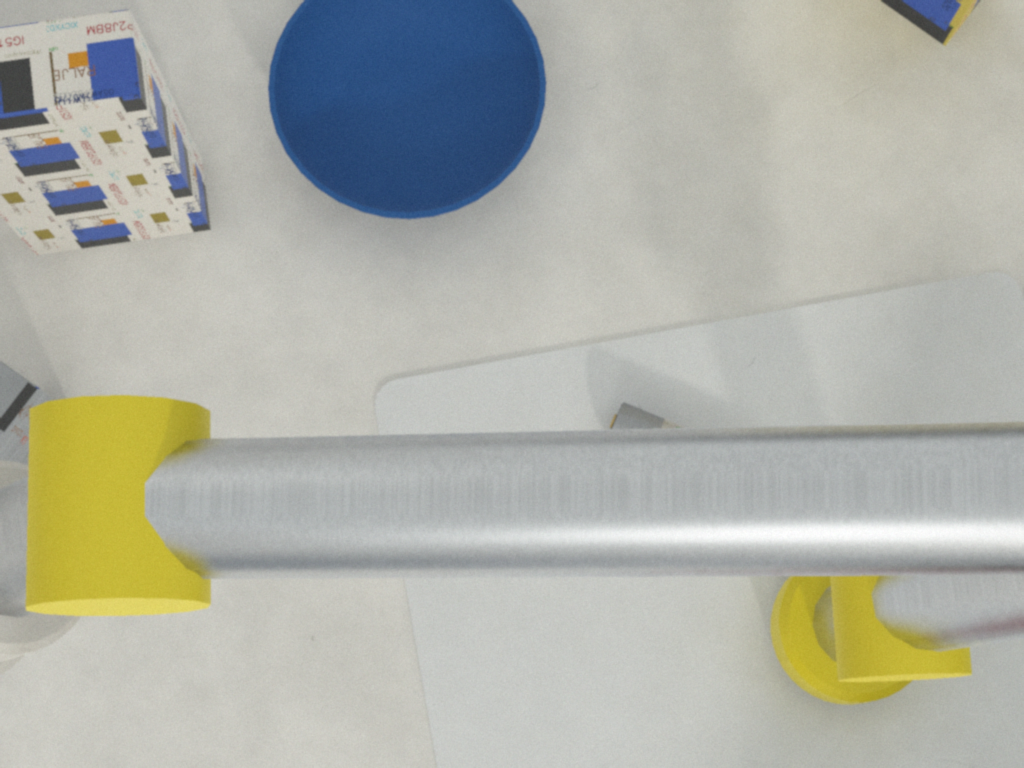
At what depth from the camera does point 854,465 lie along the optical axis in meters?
0.48

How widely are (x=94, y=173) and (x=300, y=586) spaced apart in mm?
218

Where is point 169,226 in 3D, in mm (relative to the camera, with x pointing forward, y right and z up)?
(888, -169, 78)

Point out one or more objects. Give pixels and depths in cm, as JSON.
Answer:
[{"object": "box", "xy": [92, 138], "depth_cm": 76.1}]

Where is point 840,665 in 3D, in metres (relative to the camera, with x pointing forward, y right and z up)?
(0.733, 0.134, -0.114)

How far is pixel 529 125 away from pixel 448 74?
2.39 inches

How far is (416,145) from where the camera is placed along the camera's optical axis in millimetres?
909

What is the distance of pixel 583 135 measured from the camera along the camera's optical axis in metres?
0.92

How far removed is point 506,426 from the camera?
881mm

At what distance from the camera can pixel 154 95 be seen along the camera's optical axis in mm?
769

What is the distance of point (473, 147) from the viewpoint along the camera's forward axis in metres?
0.91

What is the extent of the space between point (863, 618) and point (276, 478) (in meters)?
0.30

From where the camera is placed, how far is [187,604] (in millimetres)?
536

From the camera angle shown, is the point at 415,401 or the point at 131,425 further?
the point at 415,401

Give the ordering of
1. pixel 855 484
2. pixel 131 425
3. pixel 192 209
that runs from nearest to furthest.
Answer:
pixel 855 484, pixel 131 425, pixel 192 209

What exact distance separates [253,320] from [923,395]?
332 mm

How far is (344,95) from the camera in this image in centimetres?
91.5
